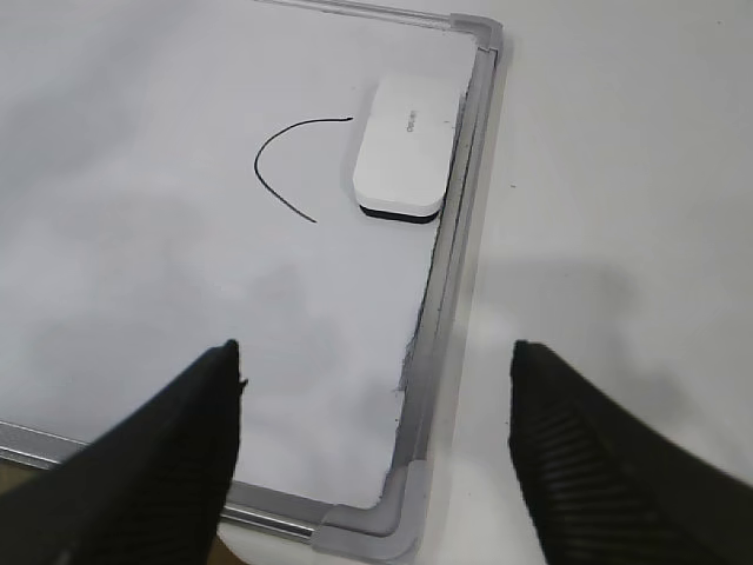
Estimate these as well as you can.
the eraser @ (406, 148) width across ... 62 millimetres.
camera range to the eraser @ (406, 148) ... 389 millimetres.
